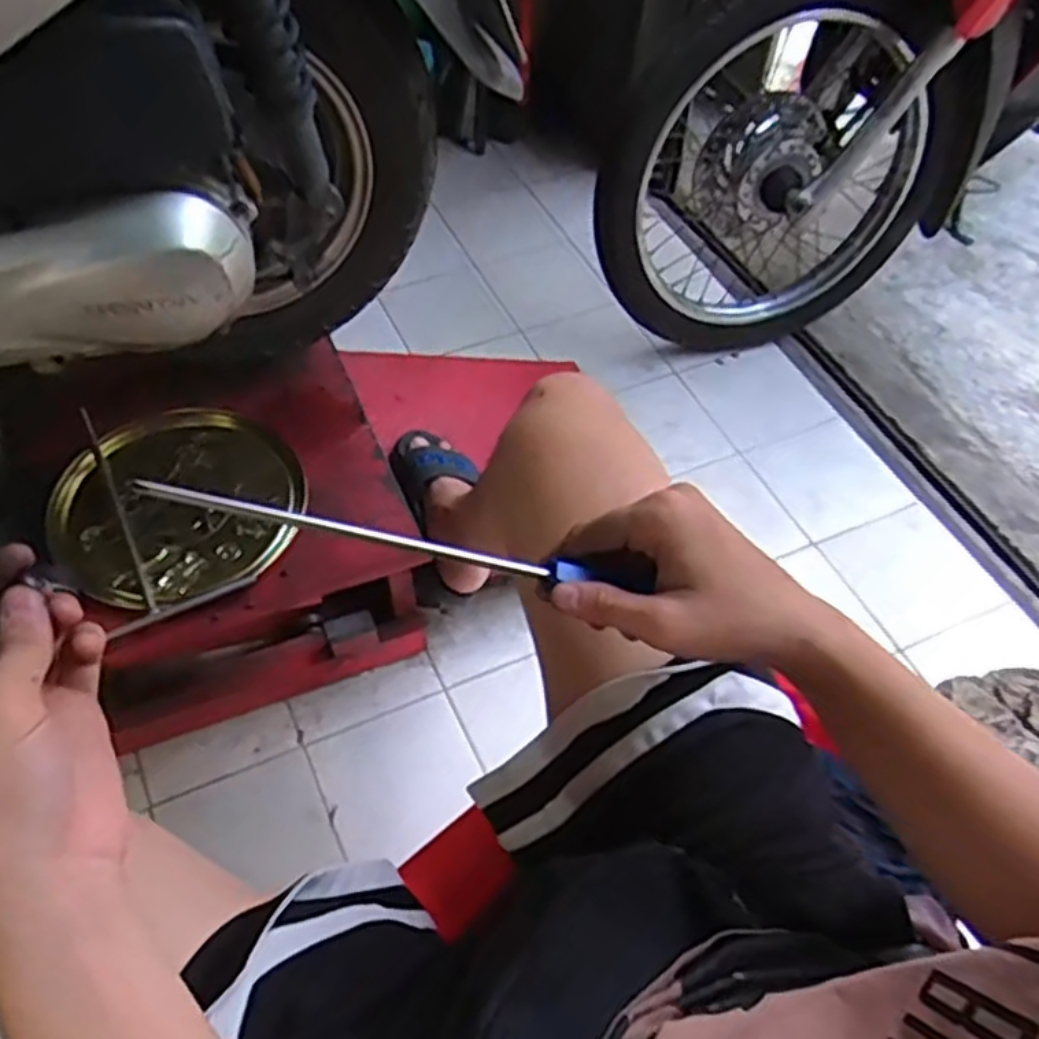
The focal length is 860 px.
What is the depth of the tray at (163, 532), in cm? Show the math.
Edges: (45, 509), (305, 509)
Actual size ≈ 27.2 cm
Size in pixels = 305 - 45 = 260 px
Distance from the camera = focal length · actual size / size in pixels = 860 · 27.2 / 260 = 90.0 cm
